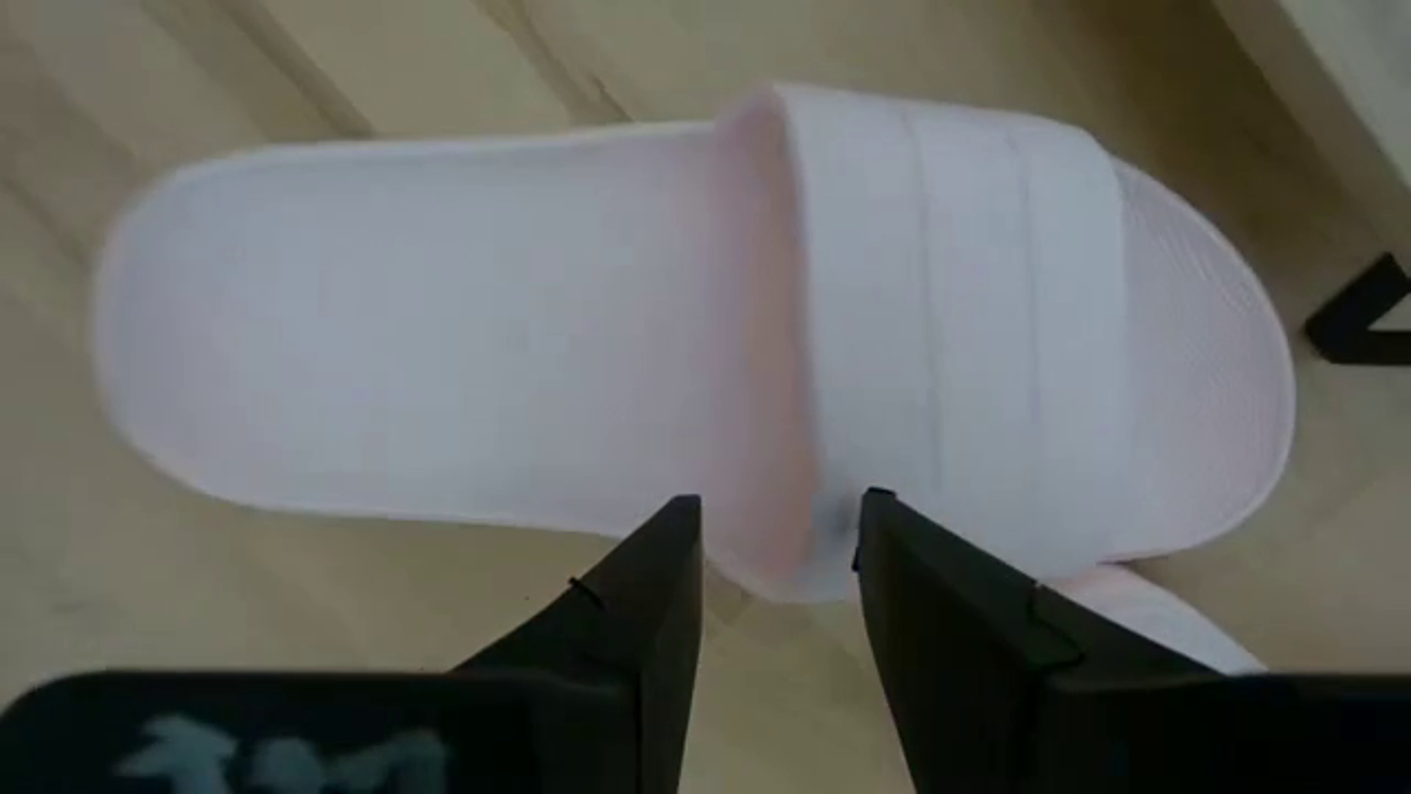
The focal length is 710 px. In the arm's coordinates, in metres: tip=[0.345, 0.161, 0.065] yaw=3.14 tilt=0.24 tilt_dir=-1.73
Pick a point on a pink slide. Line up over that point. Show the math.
Pink slide: at (810, 298)
Where the gripper would land: (755, 473)
Error right in the picture: about 0.007 m
Error up in the picture: about 0.034 m
Picture right, in the arm's axes = (cos(yaw), sin(yaw)) = (cos(3.14), sin(3.14)) = (-1.000, 0.002)
Picture up, in the arm's axes = (-sin(yaw), cos(yaw)) = (-0.002, -1.000)
Move = error right * picture right + error up * picture up = 0.007 * (-1.000, 0.002) + 0.034 * (-0.002, -1.000) = (-0.007, -0.034) m
Goal = tip + move = (0.345, 0.161) + (-0.007, -0.034) = (0.338, 0.127) m
Distance to move = sqrt((-0.007)^2 + (-0.034)^2) = 0.035 m
Lined up before moving (within 0.02 m)? 0.035 >= 0.02, so no
